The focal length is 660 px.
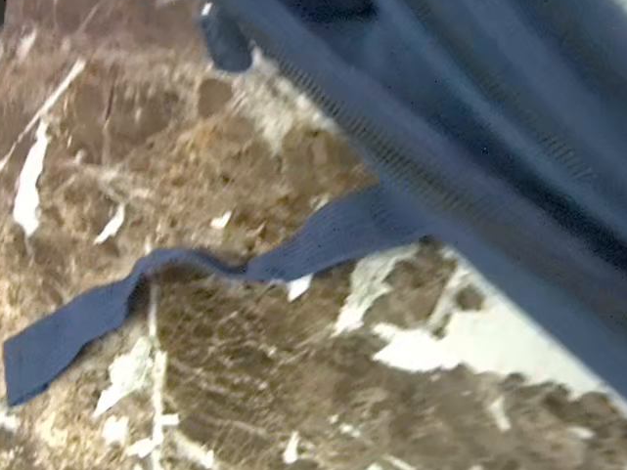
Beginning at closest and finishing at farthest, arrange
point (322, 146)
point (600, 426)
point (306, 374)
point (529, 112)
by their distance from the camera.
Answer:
point (529, 112)
point (600, 426)
point (306, 374)
point (322, 146)

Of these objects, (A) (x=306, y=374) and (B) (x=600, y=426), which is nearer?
(B) (x=600, y=426)

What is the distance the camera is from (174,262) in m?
0.225

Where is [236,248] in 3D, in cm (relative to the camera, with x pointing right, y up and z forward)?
(-2.6, -0.5, 21.8)

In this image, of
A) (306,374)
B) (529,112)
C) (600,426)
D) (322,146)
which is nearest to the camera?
(529,112)

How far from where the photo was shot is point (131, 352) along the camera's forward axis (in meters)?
0.215

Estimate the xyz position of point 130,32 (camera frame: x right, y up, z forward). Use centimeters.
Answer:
(-7.7, 7.7, 28.6)

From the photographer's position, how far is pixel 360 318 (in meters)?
0.191

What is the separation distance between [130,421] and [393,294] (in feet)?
0.300

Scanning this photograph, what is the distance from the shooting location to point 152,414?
20.2cm

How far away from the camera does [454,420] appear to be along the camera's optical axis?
0.554 feet

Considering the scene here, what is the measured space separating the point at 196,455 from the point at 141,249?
0.247ft

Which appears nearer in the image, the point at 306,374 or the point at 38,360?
the point at 306,374

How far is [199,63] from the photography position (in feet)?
0.862

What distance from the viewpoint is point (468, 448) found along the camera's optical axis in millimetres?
165

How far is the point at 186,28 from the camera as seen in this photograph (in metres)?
0.275

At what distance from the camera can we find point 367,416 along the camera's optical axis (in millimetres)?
177

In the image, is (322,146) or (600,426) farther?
(322,146)

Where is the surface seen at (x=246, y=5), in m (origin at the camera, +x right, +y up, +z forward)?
(-0.016, 0.050, 0.163)

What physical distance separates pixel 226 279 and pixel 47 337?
7.2 centimetres

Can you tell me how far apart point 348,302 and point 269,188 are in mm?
51

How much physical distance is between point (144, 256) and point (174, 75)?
0.243 feet

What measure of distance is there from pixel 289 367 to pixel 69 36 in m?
0.189
